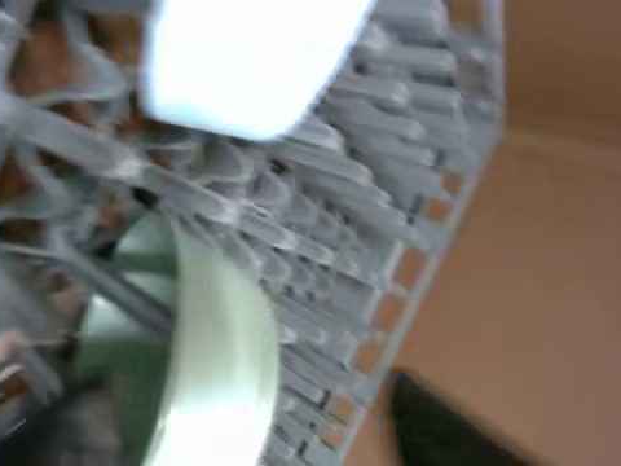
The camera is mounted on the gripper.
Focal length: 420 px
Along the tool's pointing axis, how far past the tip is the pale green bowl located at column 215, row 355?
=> ~3.8 cm.
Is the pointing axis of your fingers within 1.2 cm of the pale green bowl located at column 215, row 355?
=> No.
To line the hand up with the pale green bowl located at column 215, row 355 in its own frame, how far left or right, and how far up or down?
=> Left: 1.2 cm, down: 2.5 cm.
